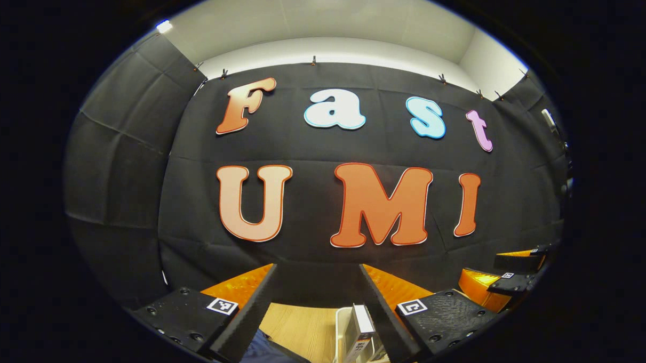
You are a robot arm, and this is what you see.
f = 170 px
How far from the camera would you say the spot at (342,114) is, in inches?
23.7 in
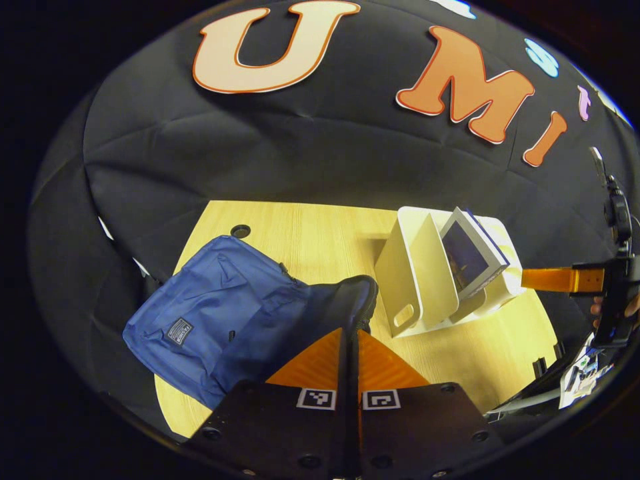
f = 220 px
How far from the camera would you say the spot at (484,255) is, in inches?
10.9 in
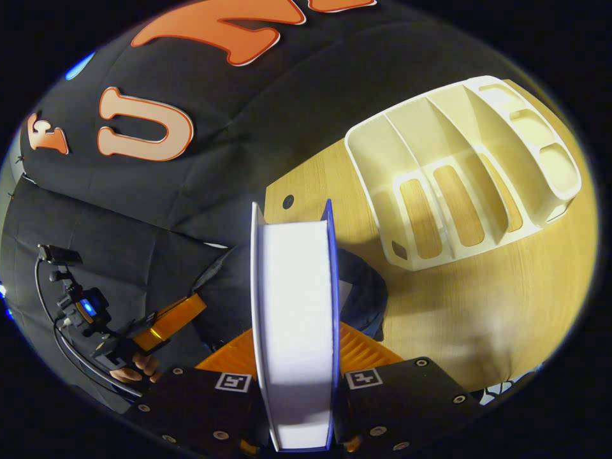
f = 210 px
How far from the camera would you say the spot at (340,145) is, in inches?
22.6 in
